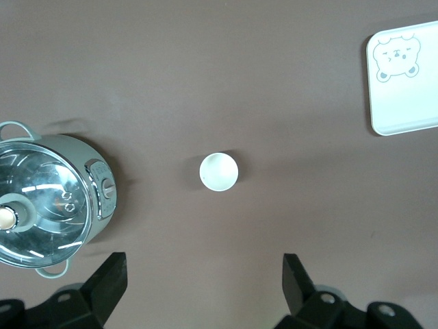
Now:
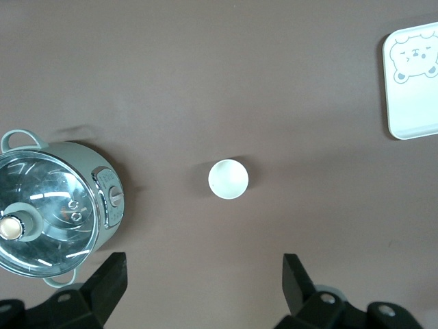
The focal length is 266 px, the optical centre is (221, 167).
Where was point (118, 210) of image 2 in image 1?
[110, 201]
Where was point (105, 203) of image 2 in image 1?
[98, 195]
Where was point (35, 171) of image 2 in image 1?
[27, 162]
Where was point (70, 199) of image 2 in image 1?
[63, 191]
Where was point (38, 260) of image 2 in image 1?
[30, 252]
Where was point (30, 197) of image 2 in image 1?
[22, 190]
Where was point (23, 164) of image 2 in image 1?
[16, 156]
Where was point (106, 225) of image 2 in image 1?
[99, 216]
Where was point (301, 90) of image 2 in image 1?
[289, 87]
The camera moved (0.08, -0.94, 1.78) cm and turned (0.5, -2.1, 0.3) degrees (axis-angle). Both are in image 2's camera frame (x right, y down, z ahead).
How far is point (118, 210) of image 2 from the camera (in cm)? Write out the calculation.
In image 1: (110, 201)
Lens distortion: small
Corrected for the turn = (110, 201) rotated by (-0.5, 2.1, -0.3) degrees = (121, 203)
Parallax in y = 203 - 210 = -7 px, too small to triangulate
Depth ~ 52.9 cm
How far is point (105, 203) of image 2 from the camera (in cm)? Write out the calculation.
In image 1: (98, 195)
Lens distortion: small
Corrected for the turn = (98, 195) rotated by (-0.5, 2.1, -0.3) degrees = (110, 197)
Parallax in y = 197 - 203 = -6 px, too small to triangulate
Depth ~ 49.0 cm
